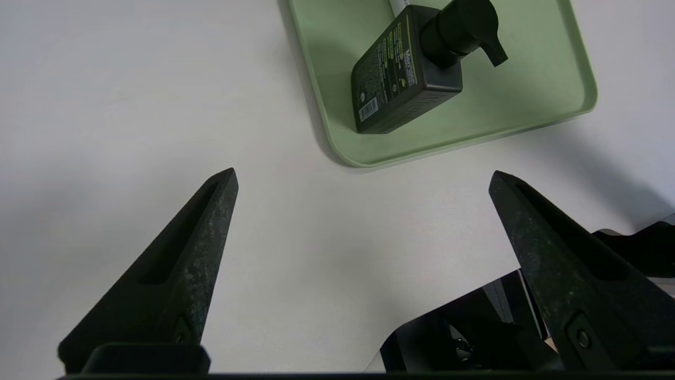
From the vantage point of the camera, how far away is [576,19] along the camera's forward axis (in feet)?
1.502

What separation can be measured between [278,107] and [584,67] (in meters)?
0.411

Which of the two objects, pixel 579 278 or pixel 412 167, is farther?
pixel 412 167

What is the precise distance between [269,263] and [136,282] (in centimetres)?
19.6

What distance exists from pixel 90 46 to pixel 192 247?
0.244m

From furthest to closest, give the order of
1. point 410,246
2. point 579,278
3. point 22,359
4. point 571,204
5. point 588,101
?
point 588,101 > point 571,204 > point 410,246 > point 22,359 > point 579,278

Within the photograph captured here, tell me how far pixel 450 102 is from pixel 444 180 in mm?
84

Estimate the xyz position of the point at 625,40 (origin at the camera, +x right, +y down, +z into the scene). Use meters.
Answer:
(0.420, -0.221, 0.491)

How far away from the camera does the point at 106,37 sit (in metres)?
0.248

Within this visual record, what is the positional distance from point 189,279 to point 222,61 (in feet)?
0.785

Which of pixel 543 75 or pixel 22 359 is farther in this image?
pixel 543 75

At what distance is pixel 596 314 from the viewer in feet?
0.243

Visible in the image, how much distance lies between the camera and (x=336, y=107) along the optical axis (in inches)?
11.95

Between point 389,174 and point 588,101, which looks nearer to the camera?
point 389,174

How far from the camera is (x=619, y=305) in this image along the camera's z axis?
0.232 feet

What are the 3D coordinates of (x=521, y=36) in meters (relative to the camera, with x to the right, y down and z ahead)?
(0.224, -0.189, 0.409)

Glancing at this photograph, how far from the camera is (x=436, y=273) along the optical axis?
12.63 inches

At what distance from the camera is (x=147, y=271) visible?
7.8cm

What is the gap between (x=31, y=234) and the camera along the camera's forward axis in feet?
0.709

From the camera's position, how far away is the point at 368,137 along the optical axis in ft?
1.020

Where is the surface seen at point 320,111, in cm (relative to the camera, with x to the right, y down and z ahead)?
(-1.4, -6.9, 29.0)

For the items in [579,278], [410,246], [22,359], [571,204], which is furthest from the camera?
[571,204]

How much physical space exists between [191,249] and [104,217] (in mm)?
192
